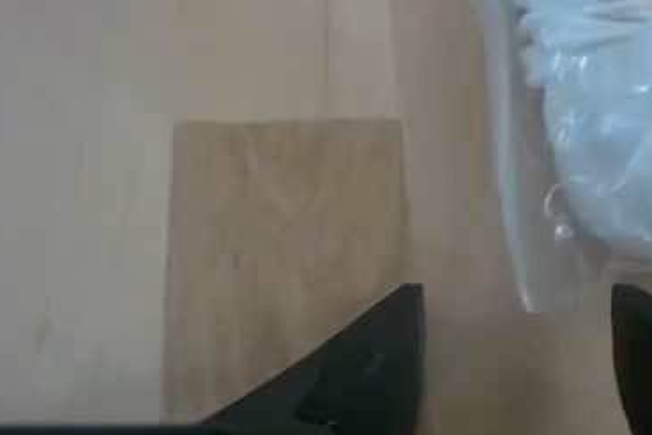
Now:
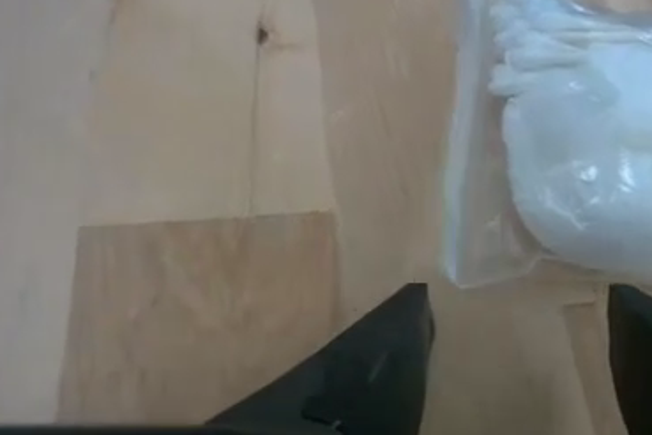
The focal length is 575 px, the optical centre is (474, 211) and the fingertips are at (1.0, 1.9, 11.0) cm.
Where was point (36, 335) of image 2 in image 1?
[142, 224]
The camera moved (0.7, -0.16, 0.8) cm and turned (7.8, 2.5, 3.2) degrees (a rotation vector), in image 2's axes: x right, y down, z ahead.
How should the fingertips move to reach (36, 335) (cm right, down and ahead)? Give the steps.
Same point in image 1: (142, 224)
Lens distortion: small
Corrected for the turn = (142, 224) rotated by (-7.8, -2.5, -3.2) degrees = (106, 325)
Parallax in x = 106 - 36 = 70 px
Pixels from centre = 106 - 474 = -368 px
Depth = (focal length * move right - pixels from centre * move ahead) / parallax = (575 * 0.7 - (-368) * 0.8) / 70 = (402.5 - (-294.4)) / 70 = 696.9 / 70 = 10.0 cm
Right of the camera = (x - centre x) * depth / focal length = (36 - 474) * 10.0 / 575 = -7.6 cm
Down from the camera = (y - centre y) * depth / focal length = (335 - 211) * 10.0 / 575 = 2.2 cm
From the fingertips = (right, down, depth) - fingertips = (-7.6, 2.2, 10.0) - (1.0, 1.9, 11.0) = (-8.6, 0.3, -1.0) cm
Is that point where the fingertips would close? no
